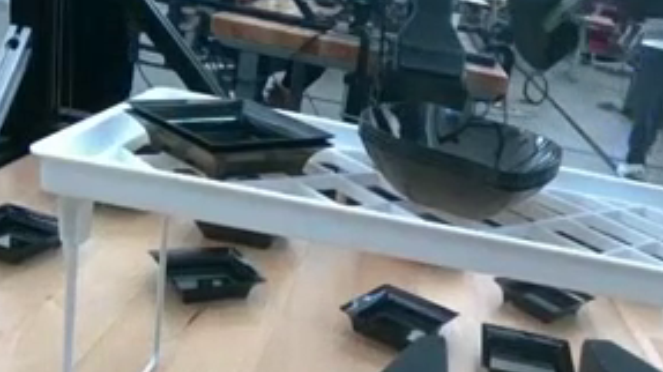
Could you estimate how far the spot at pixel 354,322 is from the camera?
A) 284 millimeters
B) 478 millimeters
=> B
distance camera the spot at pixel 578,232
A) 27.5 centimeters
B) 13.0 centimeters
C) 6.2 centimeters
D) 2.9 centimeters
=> A
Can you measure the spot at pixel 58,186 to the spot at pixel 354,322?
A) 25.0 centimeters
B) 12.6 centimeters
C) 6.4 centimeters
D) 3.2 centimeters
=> A
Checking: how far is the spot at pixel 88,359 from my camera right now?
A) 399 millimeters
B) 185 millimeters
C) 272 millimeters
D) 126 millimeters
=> A
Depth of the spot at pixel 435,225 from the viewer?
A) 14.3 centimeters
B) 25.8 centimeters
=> B
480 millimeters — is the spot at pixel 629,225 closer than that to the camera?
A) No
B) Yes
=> B
